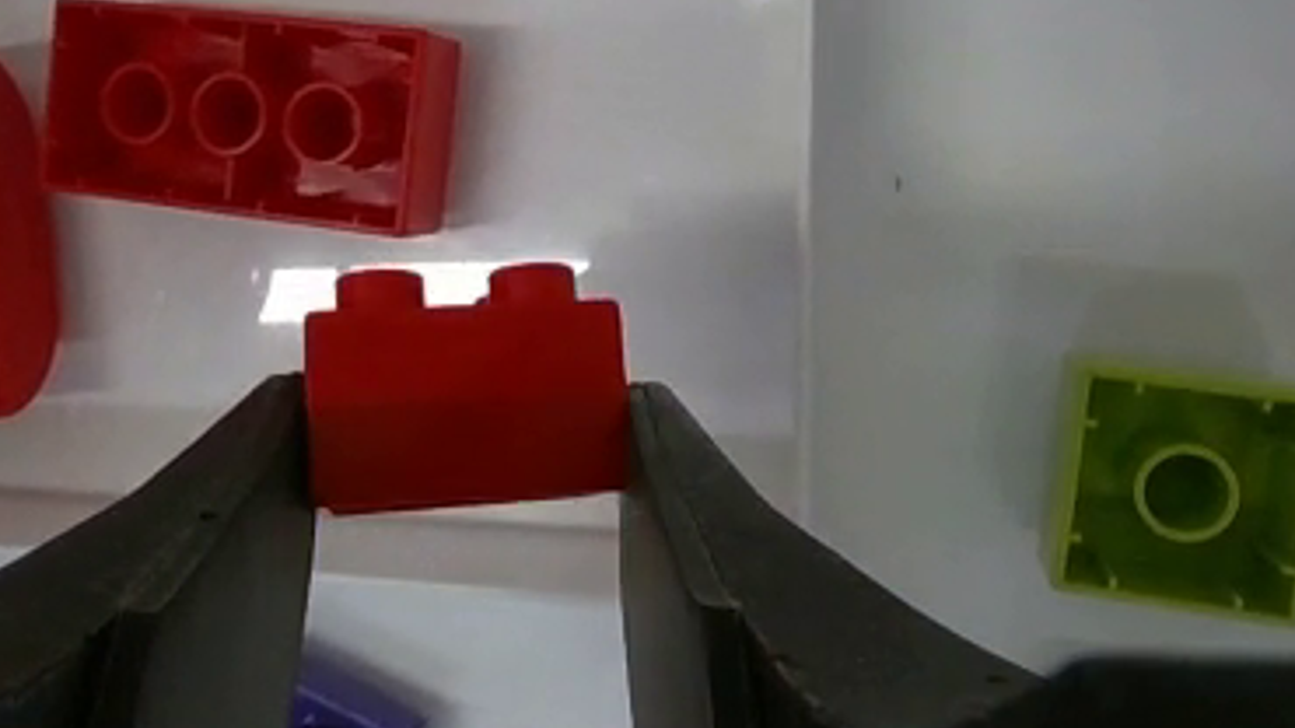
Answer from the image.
**At which pixel can you see a small red lego, and how far away, in inches?**
[463, 400], 5 in

